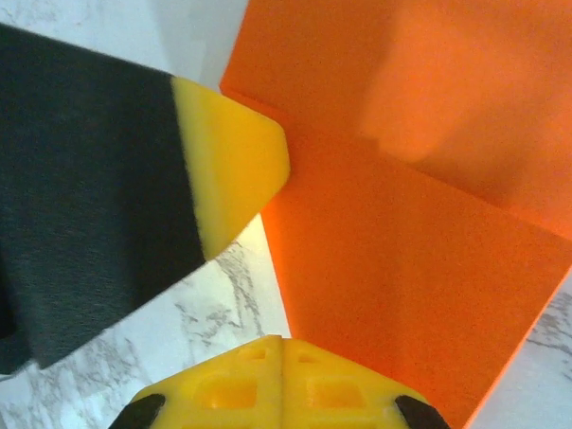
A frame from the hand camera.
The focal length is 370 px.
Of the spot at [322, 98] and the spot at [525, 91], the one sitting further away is the spot at [322, 98].
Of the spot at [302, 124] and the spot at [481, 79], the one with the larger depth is the spot at [302, 124].
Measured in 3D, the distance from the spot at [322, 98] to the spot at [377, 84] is 1.5 centimeters.
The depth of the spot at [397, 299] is 8.4 centimeters.
